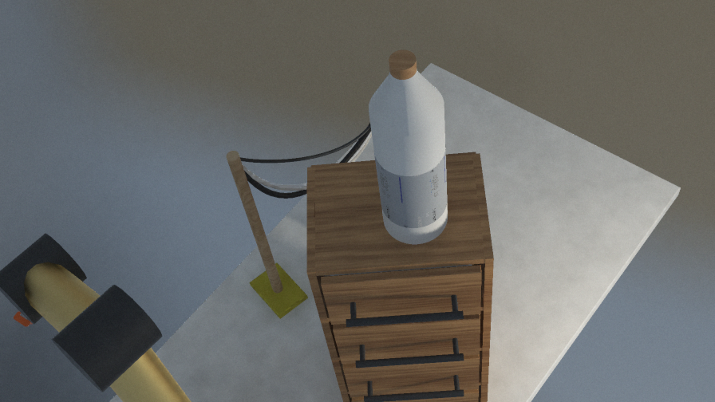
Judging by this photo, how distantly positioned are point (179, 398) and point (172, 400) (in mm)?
19

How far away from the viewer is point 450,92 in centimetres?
210.4

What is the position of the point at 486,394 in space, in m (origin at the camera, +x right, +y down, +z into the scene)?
(0.220, 0.331, 1.588)

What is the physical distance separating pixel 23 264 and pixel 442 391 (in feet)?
2.216

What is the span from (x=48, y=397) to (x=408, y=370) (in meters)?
1.494

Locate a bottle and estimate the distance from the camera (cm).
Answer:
[409, 151], 107.7 cm

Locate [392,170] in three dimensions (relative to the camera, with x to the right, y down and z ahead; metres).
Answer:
(0.042, -0.037, 1.116)

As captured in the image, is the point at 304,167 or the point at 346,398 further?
the point at 304,167

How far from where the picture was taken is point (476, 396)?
1.566m

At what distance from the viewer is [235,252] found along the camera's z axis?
2807mm

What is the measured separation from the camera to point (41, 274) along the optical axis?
1.364m

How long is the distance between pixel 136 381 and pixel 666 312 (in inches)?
68.65

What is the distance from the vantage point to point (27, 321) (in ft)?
5.252

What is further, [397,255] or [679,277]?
[679,277]

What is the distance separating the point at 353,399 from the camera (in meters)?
1.567

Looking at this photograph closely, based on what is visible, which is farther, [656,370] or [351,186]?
[656,370]

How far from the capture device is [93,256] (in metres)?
2.849

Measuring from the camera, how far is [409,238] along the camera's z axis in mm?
1234
